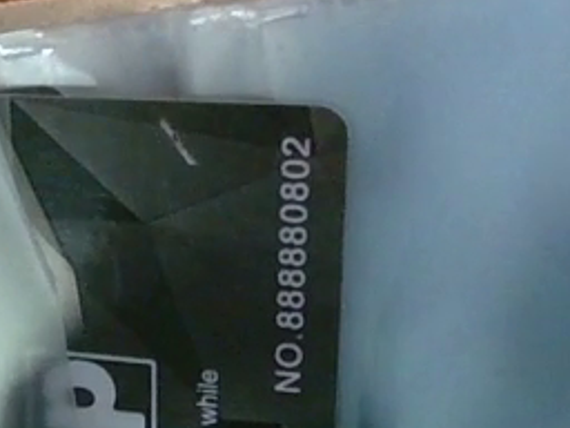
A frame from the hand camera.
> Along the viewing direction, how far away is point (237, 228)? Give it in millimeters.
89
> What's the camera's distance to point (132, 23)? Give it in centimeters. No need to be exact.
9
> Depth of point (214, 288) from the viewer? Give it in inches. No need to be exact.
4
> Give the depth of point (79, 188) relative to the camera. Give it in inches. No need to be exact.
4
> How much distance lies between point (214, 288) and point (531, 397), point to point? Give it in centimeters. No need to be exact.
3
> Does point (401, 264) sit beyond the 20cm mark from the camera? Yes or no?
No
